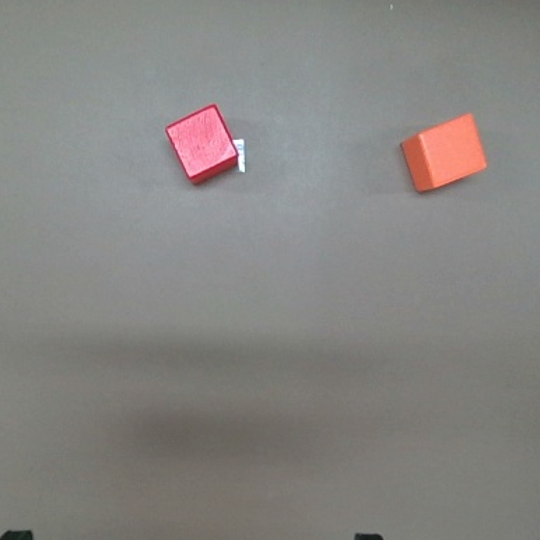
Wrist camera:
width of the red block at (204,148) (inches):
1.9
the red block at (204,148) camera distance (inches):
18.4
